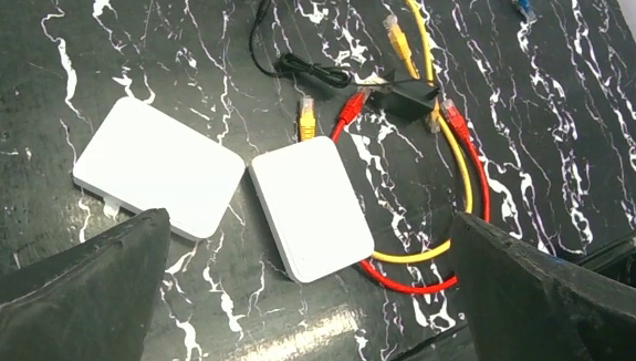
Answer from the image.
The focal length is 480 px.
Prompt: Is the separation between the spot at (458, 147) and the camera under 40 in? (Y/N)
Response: Y.

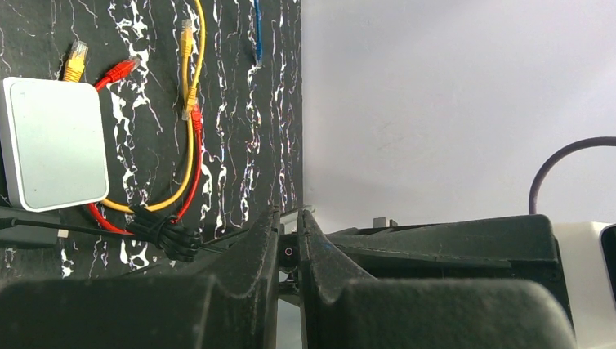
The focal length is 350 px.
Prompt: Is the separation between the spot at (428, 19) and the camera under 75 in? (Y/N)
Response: Y.

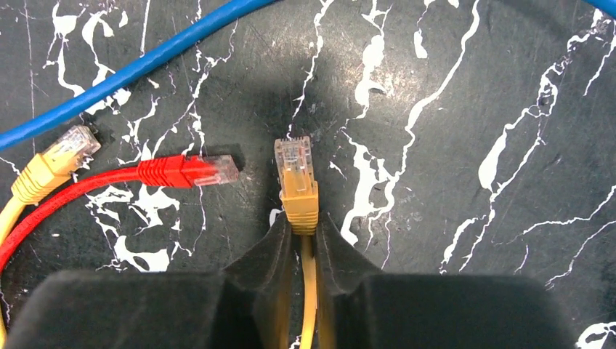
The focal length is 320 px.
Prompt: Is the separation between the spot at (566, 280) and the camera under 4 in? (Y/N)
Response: N.

